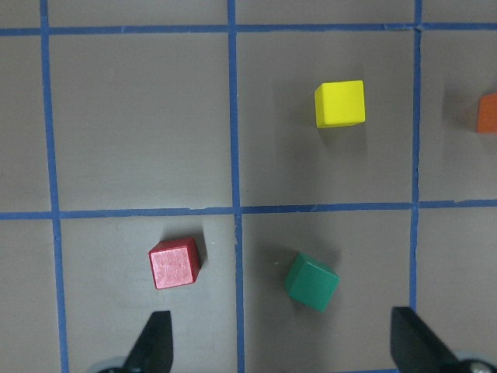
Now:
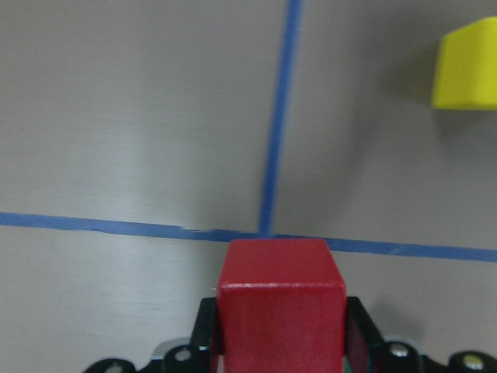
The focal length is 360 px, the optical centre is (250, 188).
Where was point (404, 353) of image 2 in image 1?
on the gripper
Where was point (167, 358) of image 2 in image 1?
on the gripper
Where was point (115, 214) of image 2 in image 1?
[151, 206]
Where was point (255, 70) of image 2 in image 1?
[219, 119]
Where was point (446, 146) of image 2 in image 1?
[328, 147]
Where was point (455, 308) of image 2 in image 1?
[352, 239]
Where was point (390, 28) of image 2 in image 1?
[287, 90]
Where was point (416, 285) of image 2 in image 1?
[326, 228]
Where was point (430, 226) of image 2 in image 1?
[328, 192]
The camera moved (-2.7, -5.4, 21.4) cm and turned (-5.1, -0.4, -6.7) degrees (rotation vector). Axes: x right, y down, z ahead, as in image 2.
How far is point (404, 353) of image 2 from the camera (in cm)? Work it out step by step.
In image 1: it moves with the camera, so can't triangulate
Depth ≈ 10.8 cm
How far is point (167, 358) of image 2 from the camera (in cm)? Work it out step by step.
In image 1: it moves with the camera, so can't triangulate
Depth ≈ 10.9 cm
